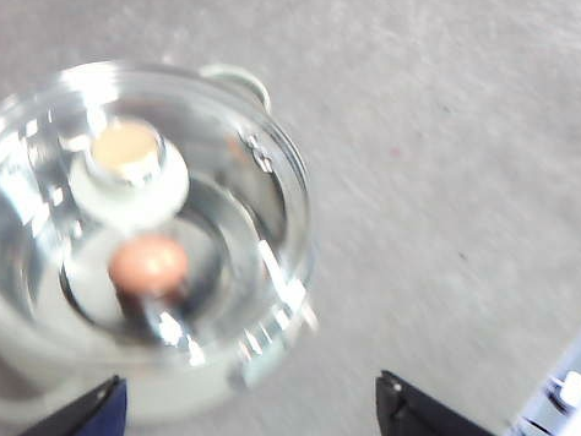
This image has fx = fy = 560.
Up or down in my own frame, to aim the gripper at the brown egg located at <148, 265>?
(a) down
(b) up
(a) down
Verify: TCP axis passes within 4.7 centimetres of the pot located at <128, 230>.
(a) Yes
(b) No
(b) No
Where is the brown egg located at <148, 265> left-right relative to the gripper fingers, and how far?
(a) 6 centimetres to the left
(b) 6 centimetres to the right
(a) 6 centimetres to the left
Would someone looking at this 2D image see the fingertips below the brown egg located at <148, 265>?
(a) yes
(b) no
(a) yes
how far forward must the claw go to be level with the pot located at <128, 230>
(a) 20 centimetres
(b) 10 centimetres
(a) 20 centimetres
